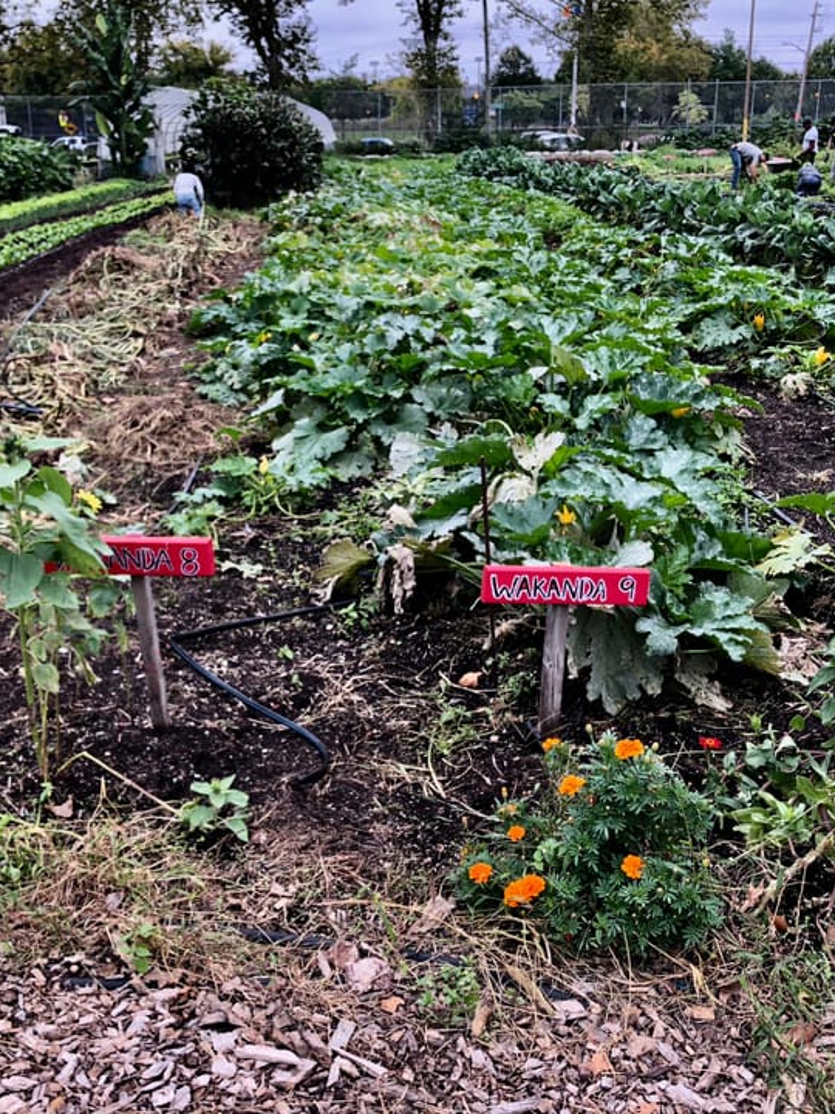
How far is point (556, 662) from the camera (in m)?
2.772
